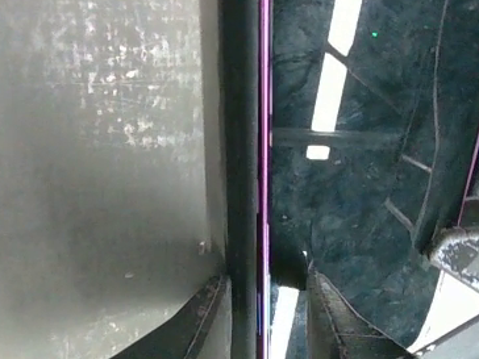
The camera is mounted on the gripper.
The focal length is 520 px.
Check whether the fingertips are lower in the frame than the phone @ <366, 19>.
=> Yes.
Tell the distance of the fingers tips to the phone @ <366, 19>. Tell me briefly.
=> Something like 76 millimeters.
